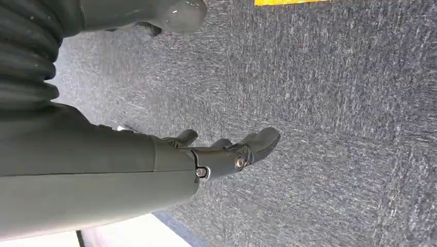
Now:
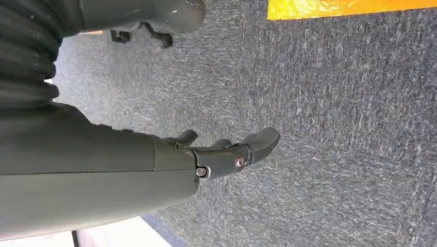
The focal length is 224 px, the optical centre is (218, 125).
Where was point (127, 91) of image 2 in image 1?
[118, 80]
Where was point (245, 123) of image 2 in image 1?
[235, 109]
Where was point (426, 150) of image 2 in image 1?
[404, 130]
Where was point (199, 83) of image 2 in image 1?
[189, 71]
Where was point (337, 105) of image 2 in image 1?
[323, 89]
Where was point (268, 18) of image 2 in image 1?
[255, 3]
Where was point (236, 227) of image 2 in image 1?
[231, 208]
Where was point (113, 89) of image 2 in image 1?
[104, 79]
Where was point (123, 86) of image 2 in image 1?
[115, 76]
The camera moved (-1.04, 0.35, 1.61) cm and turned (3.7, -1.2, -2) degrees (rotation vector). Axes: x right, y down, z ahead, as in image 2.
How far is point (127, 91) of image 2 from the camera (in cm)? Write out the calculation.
Match in image 1: (118, 80)
Lens distortion: small
Without the rotation = (118, 80) rotated by (-3.7, 1.2, 2) degrees = (126, 92)
Parallax in x = 126 - 127 = -1 px, too small to triangulate
Estimated depth ≈ 115.1 cm
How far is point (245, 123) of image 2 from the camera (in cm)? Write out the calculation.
Match in image 1: (235, 109)
Lens distortion: small
Without the rotation = (235, 109) rotated by (-3.7, 1.2, 2) degrees = (240, 124)
Parallax in x = 240 - 245 = -5 px, too small to triangulate
Estimated depth ≈ 68.0 cm
